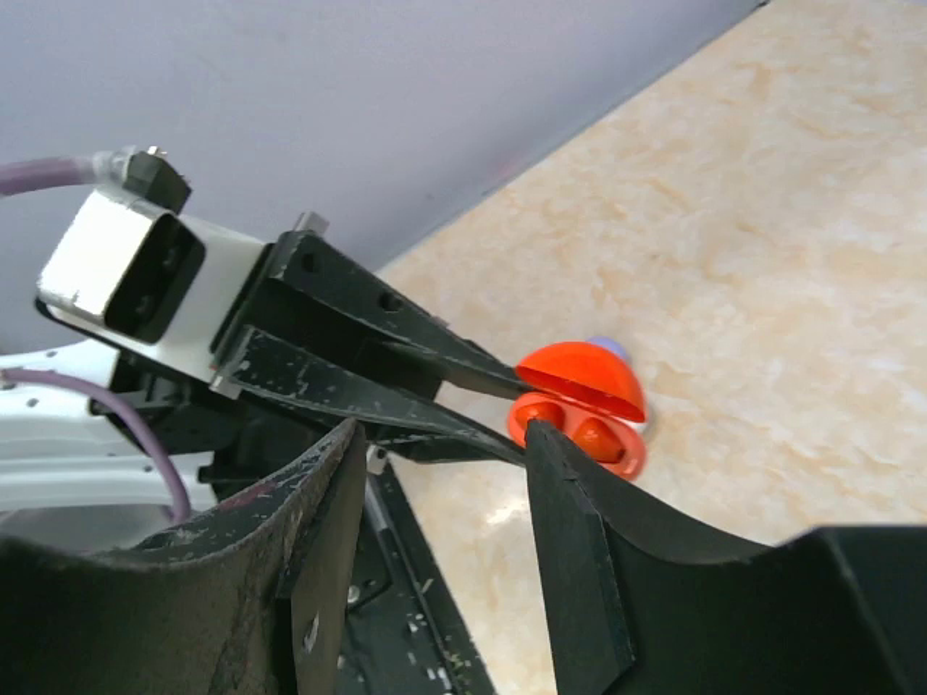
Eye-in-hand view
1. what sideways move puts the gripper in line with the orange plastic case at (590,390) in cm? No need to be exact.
4 cm to the right
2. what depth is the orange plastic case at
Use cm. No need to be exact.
18 cm
